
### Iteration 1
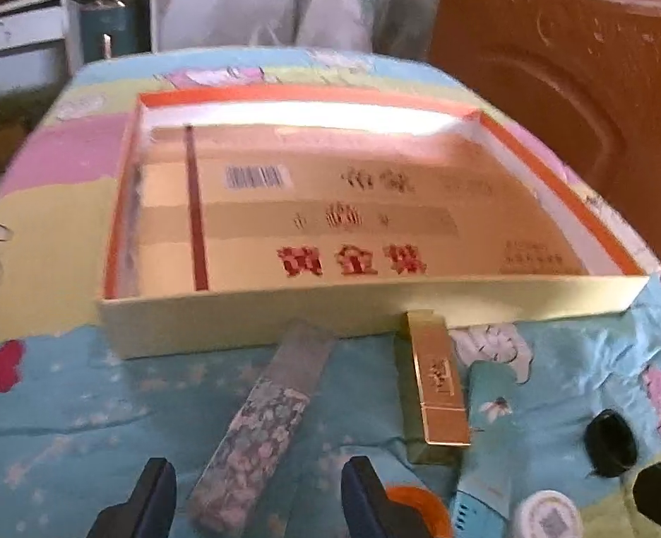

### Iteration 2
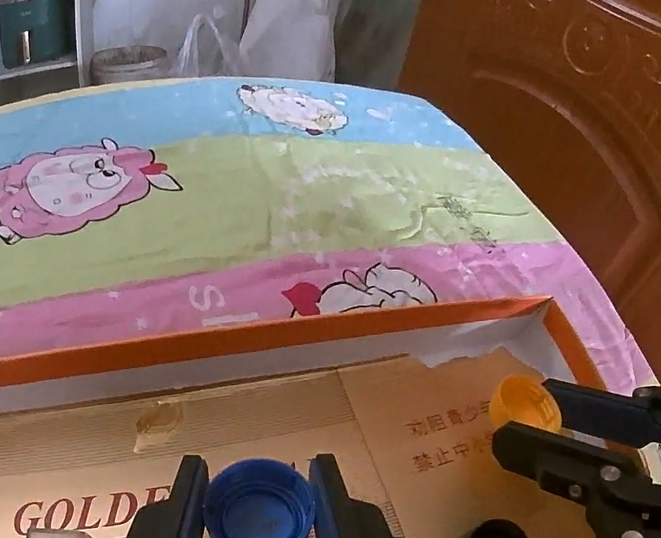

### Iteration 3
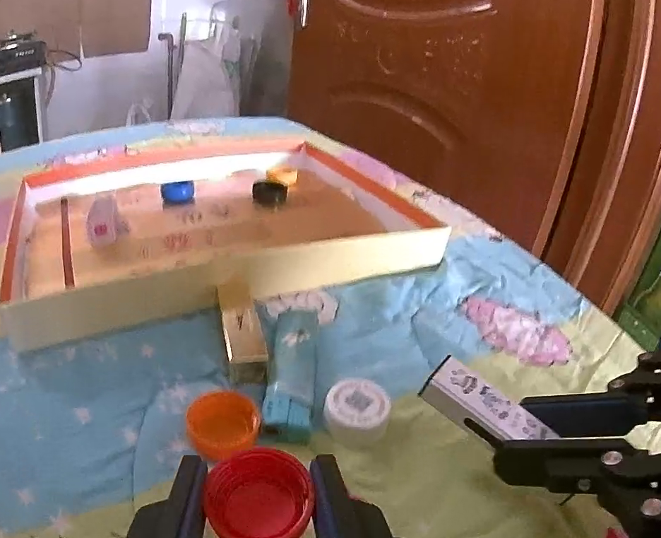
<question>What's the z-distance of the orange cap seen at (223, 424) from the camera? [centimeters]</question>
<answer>roughly 17 cm</answer>
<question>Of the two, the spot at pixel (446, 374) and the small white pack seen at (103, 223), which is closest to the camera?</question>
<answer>the spot at pixel (446, 374)</answer>
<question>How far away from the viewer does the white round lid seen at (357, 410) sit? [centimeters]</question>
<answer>roughly 18 cm</answer>
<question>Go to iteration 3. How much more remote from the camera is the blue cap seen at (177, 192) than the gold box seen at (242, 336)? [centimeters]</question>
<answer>roughly 15 cm</answer>
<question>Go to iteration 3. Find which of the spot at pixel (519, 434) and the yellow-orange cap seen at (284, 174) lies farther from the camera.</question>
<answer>the yellow-orange cap seen at (284, 174)</answer>
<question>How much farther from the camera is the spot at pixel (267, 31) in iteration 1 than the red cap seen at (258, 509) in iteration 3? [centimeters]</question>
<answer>111 cm</answer>
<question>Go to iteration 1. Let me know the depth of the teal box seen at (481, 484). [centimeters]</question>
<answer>roughly 13 cm</answer>
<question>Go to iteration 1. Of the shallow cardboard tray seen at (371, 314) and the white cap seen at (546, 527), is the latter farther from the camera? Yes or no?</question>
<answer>no</answer>
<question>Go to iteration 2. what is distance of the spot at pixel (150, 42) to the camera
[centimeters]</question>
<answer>roughly 151 cm</answer>
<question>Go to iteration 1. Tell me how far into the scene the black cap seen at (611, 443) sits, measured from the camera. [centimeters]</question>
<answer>roughly 15 cm</answer>
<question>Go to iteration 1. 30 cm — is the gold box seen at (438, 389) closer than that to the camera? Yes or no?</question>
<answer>yes</answer>
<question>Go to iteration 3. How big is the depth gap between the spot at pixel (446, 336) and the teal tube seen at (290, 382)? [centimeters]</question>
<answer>roughly 6 cm</answer>
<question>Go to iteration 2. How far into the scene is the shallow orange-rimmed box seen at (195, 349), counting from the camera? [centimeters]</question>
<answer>roughly 14 cm</answer>
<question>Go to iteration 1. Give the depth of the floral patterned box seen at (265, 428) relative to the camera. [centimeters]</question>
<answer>roughly 13 cm</answer>
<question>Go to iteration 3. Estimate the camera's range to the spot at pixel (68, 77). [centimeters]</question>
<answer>roughly 163 cm</answer>
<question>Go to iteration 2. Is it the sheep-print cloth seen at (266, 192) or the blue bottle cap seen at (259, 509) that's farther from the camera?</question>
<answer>the sheep-print cloth</answer>
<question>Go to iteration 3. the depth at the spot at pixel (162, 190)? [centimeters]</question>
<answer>roughly 36 cm</answer>
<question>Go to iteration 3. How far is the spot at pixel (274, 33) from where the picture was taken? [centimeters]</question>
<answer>roughly 162 cm</answer>
